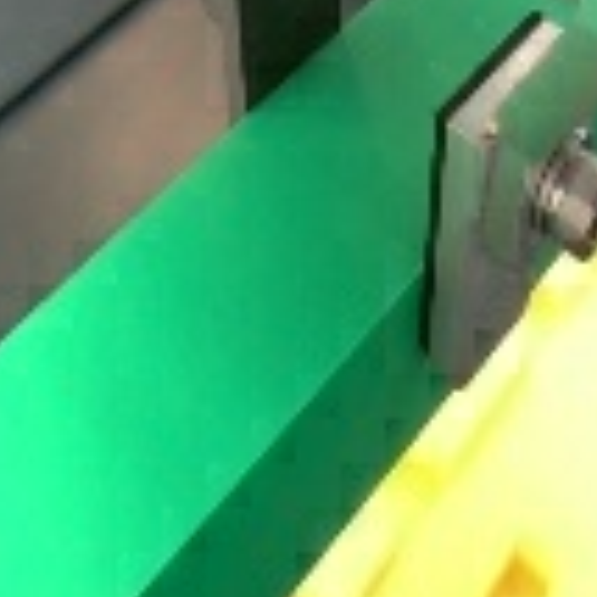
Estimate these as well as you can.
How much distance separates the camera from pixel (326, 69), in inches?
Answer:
6.2in
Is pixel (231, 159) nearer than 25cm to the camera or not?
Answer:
Yes
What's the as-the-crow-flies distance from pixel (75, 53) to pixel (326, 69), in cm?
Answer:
50.1cm
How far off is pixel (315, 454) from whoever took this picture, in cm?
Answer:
13.1cm
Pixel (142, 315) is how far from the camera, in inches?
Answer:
5.2in
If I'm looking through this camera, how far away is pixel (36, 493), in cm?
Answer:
11.6cm
